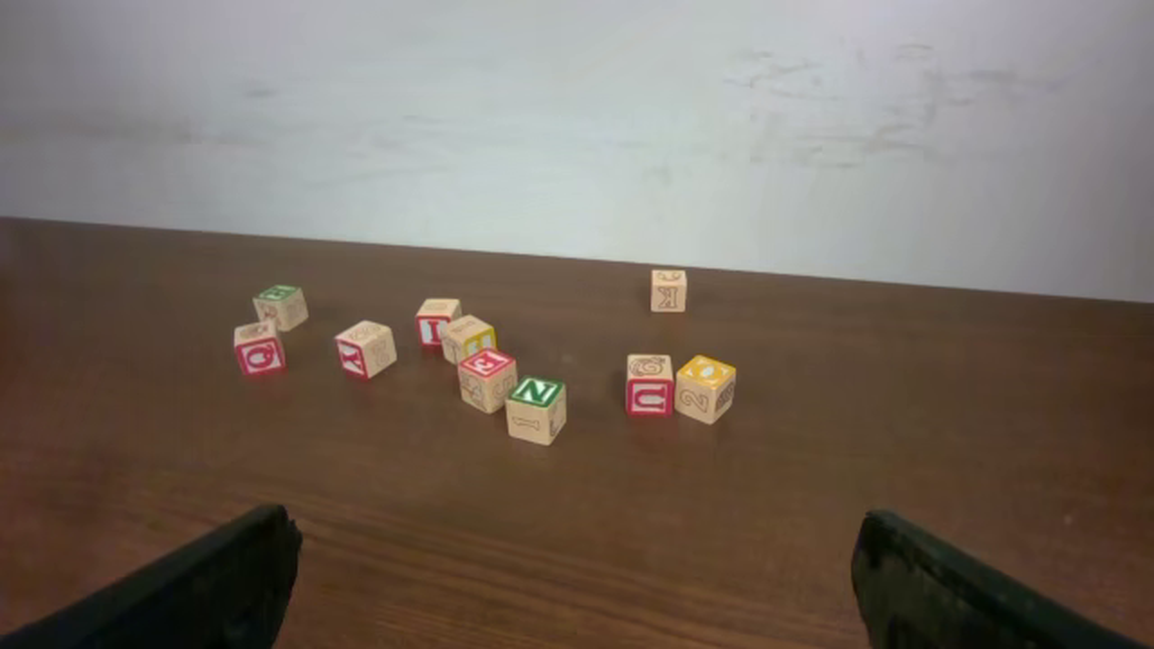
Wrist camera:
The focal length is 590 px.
The pale beige block at (671, 287) has a depth from the camera of 52 centimeters.
The width across the yellow-faced cube works out to 4 centimeters.
The red-topped block at (487, 377) and the pale beige block at (671, 287) sit about 20 centimeters from each other.
